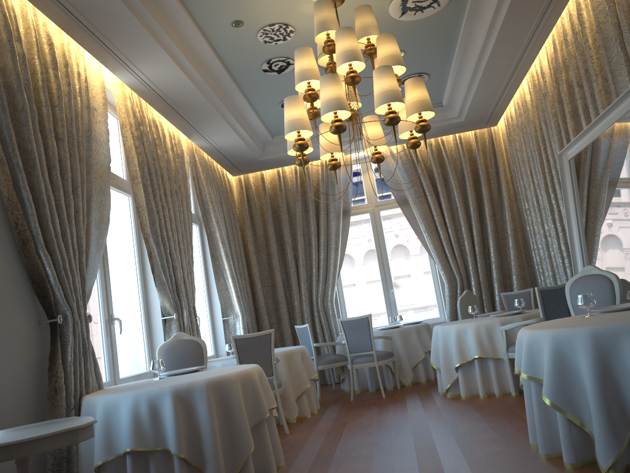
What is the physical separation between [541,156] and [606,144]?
286 cm

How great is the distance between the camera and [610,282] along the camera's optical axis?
15.4ft

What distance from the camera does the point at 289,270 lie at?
996cm

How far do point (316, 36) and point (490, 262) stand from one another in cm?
610

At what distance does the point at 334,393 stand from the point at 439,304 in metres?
2.80

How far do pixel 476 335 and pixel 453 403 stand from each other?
797 millimetres

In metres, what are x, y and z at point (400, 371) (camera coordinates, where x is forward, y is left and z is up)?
(7.95, -1.24, -1.96)

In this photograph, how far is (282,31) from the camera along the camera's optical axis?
604 cm

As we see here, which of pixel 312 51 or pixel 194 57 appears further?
pixel 194 57

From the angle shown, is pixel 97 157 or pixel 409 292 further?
pixel 409 292

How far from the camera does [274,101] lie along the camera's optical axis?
7.91 meters

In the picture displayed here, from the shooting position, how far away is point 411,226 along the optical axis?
9.96 m

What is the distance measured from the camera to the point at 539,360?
143 inches

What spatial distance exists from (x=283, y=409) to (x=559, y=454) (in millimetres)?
3514

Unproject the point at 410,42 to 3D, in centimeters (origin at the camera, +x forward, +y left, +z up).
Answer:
(677, -118, 241)

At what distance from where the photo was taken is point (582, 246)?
6.21 metres

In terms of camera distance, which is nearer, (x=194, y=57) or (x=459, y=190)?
(x=194, y=57)

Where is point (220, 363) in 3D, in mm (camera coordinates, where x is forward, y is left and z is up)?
(6494, 1124, -1512)

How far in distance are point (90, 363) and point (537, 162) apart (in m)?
6.69

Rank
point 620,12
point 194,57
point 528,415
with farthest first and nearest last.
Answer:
point 194,57, point 620,12, point 528,415

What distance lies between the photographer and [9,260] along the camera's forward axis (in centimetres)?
404

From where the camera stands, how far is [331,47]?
16.4ft

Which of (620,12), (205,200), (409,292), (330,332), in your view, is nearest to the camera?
(620,12)
